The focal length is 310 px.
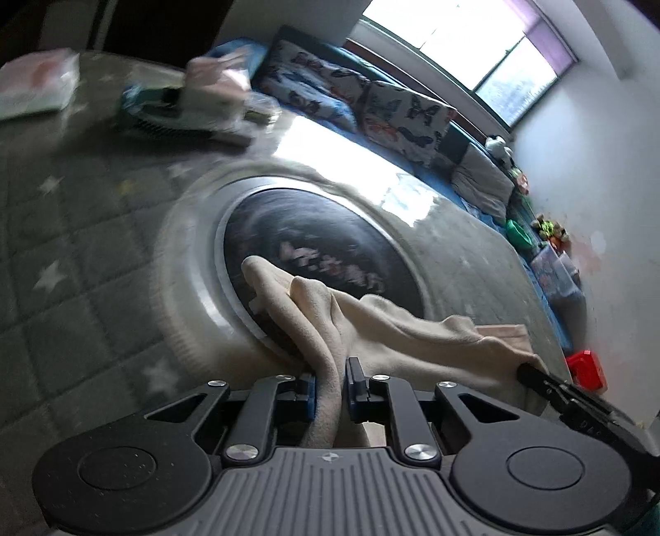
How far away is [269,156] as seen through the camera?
340 millimetres

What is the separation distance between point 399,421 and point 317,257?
0.735 ft

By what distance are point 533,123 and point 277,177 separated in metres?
3.374

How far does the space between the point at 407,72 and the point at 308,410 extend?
283.2cm

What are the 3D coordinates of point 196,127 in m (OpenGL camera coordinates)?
(-0.146, 0.176, -0.270)

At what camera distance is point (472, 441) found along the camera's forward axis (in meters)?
0.060

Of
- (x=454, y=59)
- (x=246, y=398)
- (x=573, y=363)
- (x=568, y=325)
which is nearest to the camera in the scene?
(x=246, y=398)

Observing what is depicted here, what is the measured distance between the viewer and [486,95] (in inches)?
91.34

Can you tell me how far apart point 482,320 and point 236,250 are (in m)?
0.335

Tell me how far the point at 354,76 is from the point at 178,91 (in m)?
1.686

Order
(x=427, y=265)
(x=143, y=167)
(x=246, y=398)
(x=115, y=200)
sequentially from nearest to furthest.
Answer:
(x=246, y=398) → (x=115, y=200) → (x=143, y=167) → (x=427, y=265)

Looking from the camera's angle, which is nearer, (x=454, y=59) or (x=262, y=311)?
(x=262, y=311)

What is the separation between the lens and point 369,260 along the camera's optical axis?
1.074ft

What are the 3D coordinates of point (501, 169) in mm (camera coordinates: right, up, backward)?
(1411, 1019, -2119)

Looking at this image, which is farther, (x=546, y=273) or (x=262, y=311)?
(x=546, y=273)

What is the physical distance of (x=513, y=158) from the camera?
253.2cm

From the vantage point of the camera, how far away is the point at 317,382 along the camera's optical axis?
0.133 meters

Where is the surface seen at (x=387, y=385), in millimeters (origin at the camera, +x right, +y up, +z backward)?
(19, -32, -99)

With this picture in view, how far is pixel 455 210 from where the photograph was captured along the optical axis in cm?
61.4

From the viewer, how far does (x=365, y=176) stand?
45.2cm

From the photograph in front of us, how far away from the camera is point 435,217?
51.4cm

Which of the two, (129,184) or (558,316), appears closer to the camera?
(129,184)

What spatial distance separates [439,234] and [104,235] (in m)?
0.462
